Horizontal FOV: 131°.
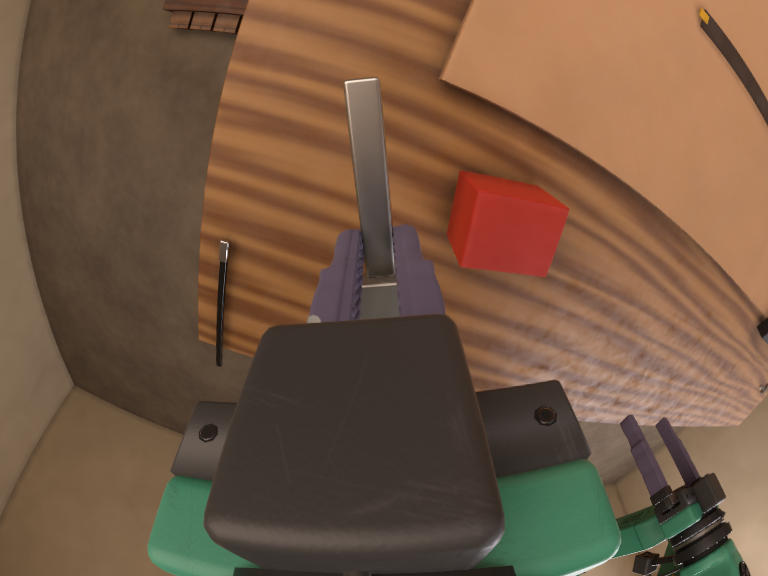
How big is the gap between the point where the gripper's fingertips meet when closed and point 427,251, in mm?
243

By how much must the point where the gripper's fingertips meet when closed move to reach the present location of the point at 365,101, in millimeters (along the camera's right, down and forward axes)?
(-5, -57, -39)

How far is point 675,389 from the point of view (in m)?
0.604

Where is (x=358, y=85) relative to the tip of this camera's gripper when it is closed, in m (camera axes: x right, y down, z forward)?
(-0.008, -0.063, -0.043)

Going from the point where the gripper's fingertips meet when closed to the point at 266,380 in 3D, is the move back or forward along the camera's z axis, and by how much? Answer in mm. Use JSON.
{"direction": "back", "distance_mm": 125}

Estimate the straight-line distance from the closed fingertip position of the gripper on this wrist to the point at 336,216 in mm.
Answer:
224

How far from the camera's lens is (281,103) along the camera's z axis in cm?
30.5

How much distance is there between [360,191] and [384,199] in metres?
0.012

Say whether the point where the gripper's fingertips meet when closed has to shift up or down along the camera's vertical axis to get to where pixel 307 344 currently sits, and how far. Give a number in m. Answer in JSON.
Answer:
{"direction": "down", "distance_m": 0.031}

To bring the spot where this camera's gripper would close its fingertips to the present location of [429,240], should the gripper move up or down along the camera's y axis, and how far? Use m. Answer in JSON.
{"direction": "up", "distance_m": 0.034}

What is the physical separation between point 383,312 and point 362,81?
116 mm

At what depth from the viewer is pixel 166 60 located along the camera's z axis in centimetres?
78.3

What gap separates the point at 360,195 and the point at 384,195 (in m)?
0.011

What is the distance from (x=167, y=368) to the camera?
156.7 cm

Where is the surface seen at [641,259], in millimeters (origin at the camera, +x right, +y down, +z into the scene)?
(393, -43, 405)

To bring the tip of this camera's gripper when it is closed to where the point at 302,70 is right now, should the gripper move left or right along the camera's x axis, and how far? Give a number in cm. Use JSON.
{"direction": "left", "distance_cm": 8.1}

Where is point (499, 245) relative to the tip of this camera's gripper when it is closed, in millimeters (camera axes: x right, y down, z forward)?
(115, -18, 143)

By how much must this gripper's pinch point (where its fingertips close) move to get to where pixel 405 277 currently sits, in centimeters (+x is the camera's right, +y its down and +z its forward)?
(1.1, 1.9, -4.6)

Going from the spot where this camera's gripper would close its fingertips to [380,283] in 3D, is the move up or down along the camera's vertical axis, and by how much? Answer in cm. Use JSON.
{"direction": "down", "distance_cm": 2.1}

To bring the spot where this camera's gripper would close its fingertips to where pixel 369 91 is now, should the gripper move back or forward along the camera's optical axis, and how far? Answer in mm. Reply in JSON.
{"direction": "back", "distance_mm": 41}
